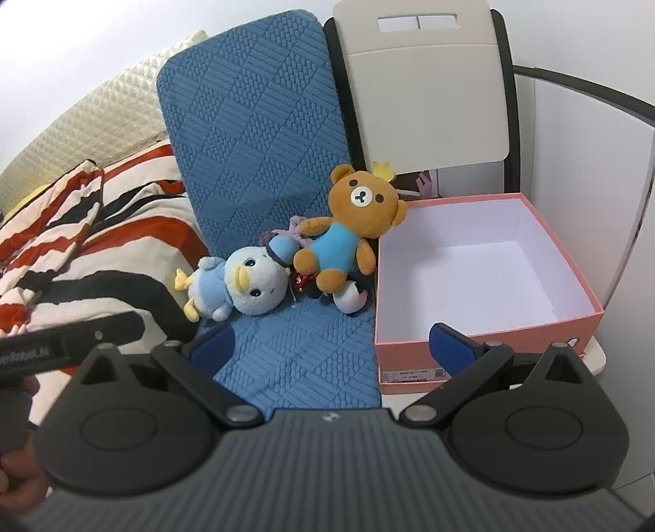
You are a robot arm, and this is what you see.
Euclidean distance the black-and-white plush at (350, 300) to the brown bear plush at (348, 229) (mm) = 110
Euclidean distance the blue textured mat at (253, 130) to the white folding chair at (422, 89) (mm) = 293
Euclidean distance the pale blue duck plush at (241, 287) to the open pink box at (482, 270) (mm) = 423
